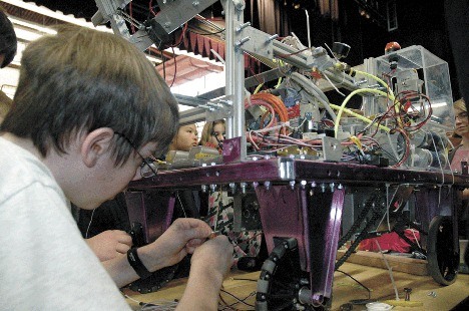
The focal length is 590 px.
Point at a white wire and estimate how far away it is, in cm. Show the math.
Location: (389, 269)
Edge pixels: (376, 239), (398, 299)
Apparent size = √((398 - 376)² + (299 - 239)²) = 64 px
Real size ≈ 16.9 cm
Distance from the camera = focal length · real size / apparent size = 590 · 16.9 / 64 = 155.8 cm
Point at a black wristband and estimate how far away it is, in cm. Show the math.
Location: (137, 263)
Edge pixels: (129, 249), (145, 278)
Apparent size = √((145 - 129)² + (278 - 249)²) = 33 px
Real size ≈ 7.5 cm
Distance from the camera = focal length · real size / apparent size = 590 · 7.5 / 33 = 134.1 cm
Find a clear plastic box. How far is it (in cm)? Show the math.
Location: (426, 73)
Edge pixels: (395, 51), (453, 127)
Apparent size = √((453 - 395)² + (127 - 51)²) = 96 px
Real size ≈ 31.2 cm
Distance from the camera = focal length · real size / apparent size = 590 · 31.2 / 96 = 191.8 cm
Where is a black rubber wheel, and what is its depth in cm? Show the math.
Location: (442, 251)
Edge pixels: (439, 216), (445, 284)
Apparent size = √((445 - 439)² + (284 - 216)²) = 68 px
Real size ≈ 18.7 cm
Distance from the camera = focal length · real size / apparent size = 590 · 18.7 / 68 = 162.2 cm
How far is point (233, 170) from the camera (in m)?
1.146
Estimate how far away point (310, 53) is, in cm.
147.9
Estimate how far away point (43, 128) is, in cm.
93.9
